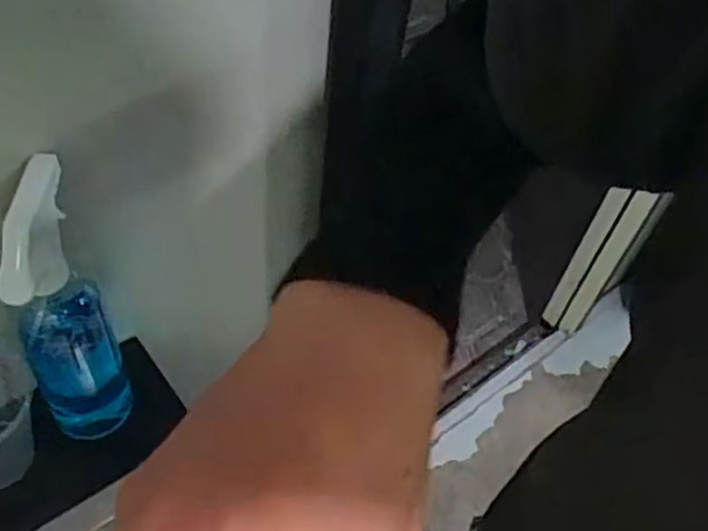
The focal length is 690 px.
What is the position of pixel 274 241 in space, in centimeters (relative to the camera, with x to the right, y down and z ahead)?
(-7.3, -2.2, 63.6)

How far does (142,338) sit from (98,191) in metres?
0.152

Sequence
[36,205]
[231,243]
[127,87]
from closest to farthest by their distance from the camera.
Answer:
[36,205]
[127,87]
[231,243]

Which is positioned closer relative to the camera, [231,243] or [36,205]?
[36,205]

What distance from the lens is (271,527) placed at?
168mm

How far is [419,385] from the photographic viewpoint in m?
0.203

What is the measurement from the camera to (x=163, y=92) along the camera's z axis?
450 millimetres

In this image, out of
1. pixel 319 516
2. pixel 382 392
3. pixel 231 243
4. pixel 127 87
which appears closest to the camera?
pixel 319 516

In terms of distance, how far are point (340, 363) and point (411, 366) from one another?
0.068 ft

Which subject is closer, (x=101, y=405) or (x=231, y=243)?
(x=101, y=405)

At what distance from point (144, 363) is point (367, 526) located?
479 millimetres

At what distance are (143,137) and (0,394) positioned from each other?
0.225 meters

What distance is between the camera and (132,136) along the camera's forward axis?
0.478m

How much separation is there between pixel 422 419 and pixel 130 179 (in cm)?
38.2

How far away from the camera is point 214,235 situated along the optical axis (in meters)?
0.599

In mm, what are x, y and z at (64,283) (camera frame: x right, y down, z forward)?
(-184, 11, 429)

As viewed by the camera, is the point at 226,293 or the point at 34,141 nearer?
the point at 34,141

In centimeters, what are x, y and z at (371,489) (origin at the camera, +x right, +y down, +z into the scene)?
(0.4, 5.8, 18.0)

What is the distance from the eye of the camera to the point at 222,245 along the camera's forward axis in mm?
608

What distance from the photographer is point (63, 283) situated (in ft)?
1.404

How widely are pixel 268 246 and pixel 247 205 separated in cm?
5.3

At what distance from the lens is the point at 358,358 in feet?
0.676

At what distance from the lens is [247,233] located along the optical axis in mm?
617
